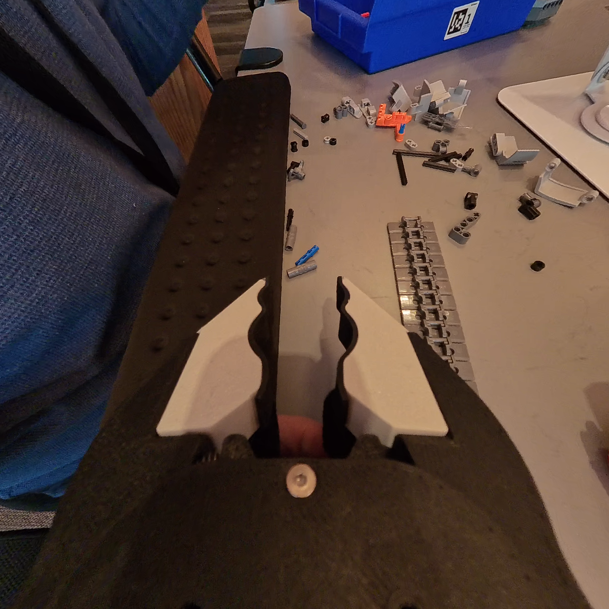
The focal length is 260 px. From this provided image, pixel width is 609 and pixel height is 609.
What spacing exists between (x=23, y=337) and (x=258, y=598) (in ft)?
0.572

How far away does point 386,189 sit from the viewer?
24.5 cm

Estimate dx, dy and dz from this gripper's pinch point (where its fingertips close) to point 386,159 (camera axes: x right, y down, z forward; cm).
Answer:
(8.5, -13.6, 11.4)

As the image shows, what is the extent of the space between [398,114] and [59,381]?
397 mm

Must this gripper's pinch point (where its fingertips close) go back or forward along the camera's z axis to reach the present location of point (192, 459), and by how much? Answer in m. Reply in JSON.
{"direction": "back", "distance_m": 0.096}

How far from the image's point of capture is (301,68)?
375 millimetres

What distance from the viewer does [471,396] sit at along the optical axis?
0.071 m

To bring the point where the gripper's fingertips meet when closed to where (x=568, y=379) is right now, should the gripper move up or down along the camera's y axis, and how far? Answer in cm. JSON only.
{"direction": "down", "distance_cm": 6.1}

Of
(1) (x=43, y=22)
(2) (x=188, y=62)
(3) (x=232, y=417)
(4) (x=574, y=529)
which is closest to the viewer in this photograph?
(3) (x=232, y=417)

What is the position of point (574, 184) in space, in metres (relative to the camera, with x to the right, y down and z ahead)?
(0.246, -0.110, 0.233)

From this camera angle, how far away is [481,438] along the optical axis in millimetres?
61

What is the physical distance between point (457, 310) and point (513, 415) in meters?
0.070

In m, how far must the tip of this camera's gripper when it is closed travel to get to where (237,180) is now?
0.139

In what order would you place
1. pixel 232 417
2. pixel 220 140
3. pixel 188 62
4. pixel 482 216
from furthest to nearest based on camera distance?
pixel 188 62, pixel 220 140, pixel 482 216, pixel 232 417

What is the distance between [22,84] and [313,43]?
17.67 inches

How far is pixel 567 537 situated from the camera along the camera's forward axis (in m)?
0.123

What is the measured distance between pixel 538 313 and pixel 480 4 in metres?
0.436

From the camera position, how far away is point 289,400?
6.32 inches

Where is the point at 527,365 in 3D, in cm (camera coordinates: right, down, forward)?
(14.1, 3.9, 16.2)

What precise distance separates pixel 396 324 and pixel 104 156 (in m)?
0.219

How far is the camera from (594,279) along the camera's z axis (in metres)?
0.187

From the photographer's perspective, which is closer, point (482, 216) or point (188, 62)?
point (482, 216)

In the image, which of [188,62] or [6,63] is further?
[188,62]

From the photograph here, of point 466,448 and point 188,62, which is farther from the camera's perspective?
point 188,62

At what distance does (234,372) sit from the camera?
7.7 centimetres

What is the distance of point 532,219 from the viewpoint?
0.706ft

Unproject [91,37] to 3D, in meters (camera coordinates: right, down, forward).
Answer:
(-0.139, -0.175, 0.167)
